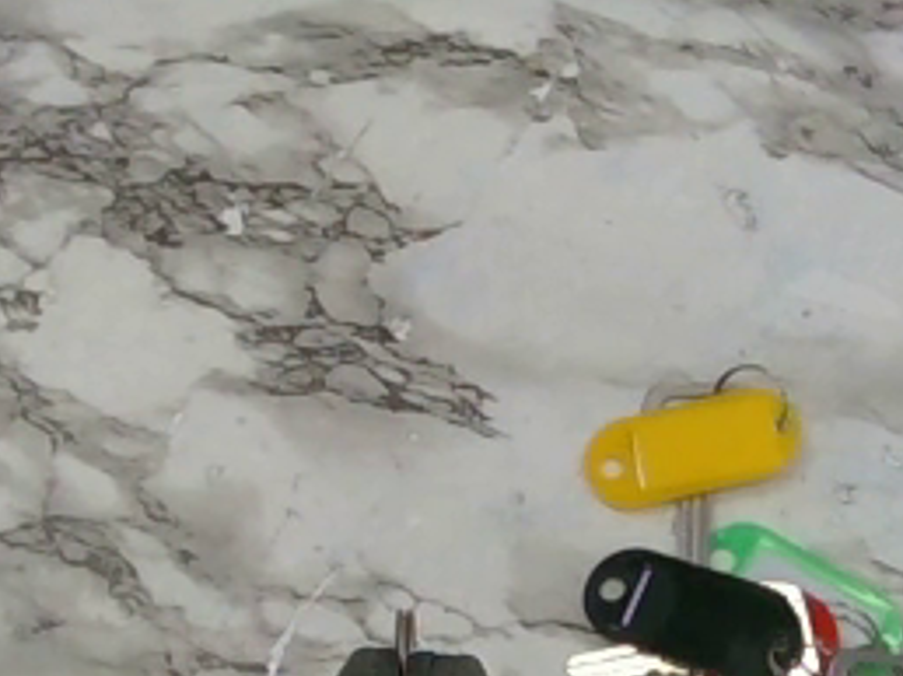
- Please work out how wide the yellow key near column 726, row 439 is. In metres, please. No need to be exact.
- 0.02 m
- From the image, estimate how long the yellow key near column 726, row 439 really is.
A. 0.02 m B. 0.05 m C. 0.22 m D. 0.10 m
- B
